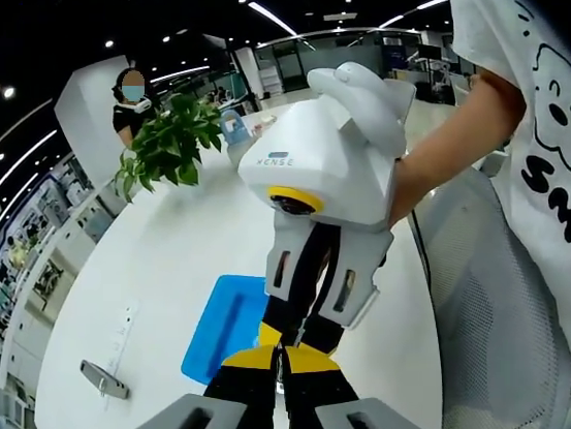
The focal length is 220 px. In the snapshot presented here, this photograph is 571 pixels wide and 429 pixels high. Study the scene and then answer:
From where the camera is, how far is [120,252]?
0.60 m

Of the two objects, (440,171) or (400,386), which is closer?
(440,171)

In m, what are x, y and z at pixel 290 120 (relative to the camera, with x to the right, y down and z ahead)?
(0.003, -0.045, 0.096)

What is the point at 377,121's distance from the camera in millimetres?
80

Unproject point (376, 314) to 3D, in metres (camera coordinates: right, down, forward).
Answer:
(0.130, 0.138, 0.265)

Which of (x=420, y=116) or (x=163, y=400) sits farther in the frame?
(x=420, y=116)

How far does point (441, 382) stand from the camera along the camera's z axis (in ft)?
0.51

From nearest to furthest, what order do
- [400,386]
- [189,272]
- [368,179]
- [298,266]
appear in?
[368,179]
[298,266]
[400,386]
[189,272]

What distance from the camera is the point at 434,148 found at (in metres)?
0.15

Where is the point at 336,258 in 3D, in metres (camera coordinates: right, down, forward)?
(0.033, 0.028, 0.136)

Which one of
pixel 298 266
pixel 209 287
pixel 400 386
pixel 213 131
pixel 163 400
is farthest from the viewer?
pixel 213 131

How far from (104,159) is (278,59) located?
14.693 ft

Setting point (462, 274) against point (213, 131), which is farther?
point (213, 131)

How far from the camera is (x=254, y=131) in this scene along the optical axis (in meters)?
0.71

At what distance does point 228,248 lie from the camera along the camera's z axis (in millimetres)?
455

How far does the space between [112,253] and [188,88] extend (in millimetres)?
5143

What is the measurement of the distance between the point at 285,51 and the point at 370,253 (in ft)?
19.29

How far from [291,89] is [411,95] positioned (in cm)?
490.6

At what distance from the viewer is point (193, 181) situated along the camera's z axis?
0.61 m

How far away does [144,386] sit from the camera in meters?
0.24

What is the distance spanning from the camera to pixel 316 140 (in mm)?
87

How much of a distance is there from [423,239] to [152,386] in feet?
1.82

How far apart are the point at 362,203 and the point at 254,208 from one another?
0.46m
